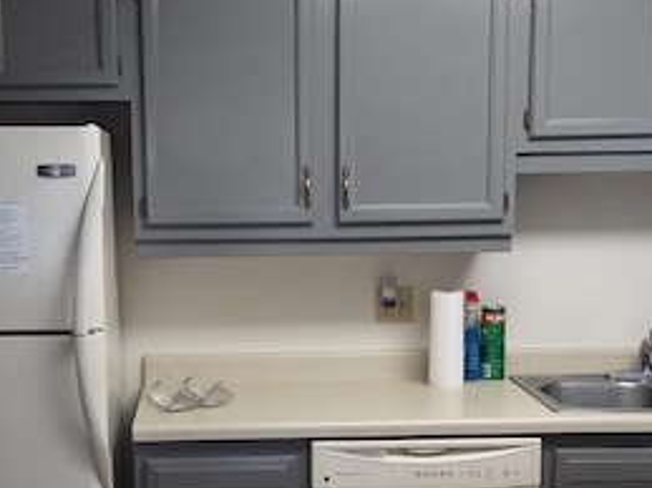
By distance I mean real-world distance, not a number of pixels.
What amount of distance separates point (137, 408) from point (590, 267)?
1457mm

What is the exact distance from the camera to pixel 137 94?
9.64ft

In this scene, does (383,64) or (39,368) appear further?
(383,64)

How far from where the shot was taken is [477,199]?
306 cm

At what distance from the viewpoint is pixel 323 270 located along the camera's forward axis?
3.36 m

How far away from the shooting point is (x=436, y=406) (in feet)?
9.85

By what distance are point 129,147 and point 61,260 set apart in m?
0.74

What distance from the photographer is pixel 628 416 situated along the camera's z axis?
9.51 feet

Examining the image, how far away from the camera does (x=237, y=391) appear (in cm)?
319

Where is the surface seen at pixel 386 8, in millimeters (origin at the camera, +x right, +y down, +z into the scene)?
(157, -624, 3004)

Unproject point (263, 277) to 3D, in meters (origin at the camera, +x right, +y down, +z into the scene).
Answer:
(-0.19, 0.11, 3.34)

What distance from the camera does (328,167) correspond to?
3.01 meters

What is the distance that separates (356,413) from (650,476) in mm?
792

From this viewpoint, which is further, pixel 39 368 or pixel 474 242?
pixel 474 242

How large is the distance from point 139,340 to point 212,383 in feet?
0.88

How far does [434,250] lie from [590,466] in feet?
2.36

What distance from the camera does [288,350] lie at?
3.36 metres

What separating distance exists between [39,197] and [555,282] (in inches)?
65.3

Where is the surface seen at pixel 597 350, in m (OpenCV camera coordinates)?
(0.84, 0.34, 3.43)

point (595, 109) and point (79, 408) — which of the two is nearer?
point (79, 408)

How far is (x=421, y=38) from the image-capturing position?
9.89 feet
